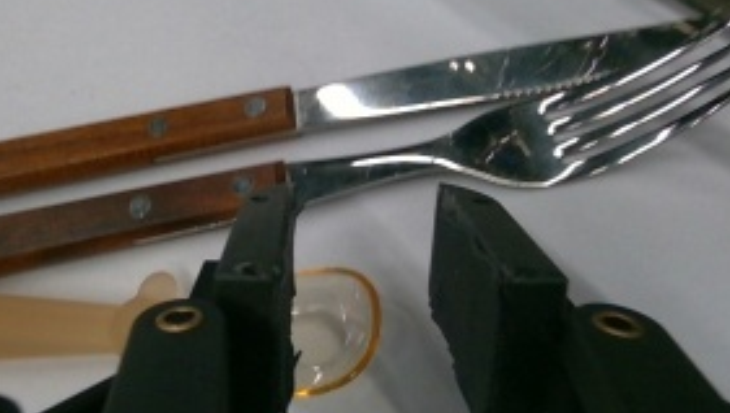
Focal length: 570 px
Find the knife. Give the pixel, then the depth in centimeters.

(279, 115), 14 cm

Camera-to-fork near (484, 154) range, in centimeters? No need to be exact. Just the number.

14

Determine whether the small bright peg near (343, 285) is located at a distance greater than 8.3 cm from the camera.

No small bright peg in view.

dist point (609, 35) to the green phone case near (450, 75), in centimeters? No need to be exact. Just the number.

Not in the image.

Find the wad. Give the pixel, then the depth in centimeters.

Can't see any wad.

